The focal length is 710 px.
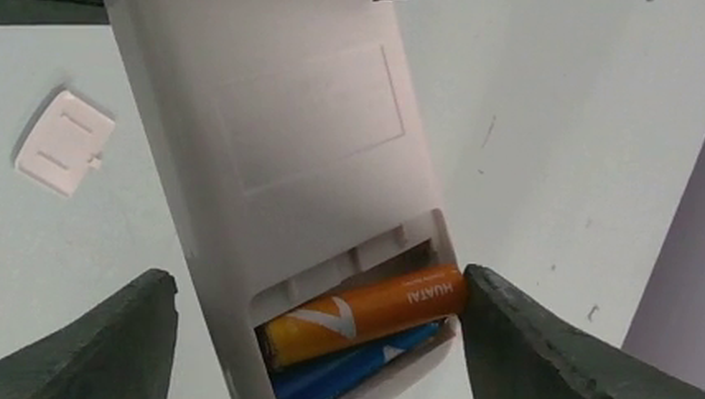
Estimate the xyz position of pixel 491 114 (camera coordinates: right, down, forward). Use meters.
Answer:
(0.102, -0.063, 0.532)

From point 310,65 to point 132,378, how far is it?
0.200ft

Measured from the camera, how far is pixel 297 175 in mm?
124

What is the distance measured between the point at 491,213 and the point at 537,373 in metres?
0.453

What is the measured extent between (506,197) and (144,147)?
0.284 m

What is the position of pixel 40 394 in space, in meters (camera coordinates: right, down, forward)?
(-0.036, 0.023, 0.081)

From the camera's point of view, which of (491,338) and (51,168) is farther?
(51,168)

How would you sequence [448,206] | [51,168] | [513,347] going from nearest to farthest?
1. [513,347]
2. [51,168]
3. [448,206]

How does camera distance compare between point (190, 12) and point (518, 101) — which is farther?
point (518, 101)

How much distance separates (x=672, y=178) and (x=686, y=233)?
0.064 metres

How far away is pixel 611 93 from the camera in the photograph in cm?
60.2

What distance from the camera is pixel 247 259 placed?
0.388 ft

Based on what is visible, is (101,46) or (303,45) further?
(101,46)

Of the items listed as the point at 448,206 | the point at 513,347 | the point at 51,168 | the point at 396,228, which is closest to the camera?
the point at 513,347

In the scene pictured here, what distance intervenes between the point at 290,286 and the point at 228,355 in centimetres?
1.6

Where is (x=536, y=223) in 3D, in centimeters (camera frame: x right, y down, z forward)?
(14.5, 1.9, 57.1)

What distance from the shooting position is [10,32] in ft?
1.138

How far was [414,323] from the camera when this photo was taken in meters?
0.137

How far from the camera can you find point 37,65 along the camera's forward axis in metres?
0.356

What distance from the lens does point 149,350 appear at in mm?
123

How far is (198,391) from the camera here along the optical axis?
429mm

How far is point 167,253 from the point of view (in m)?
0.407
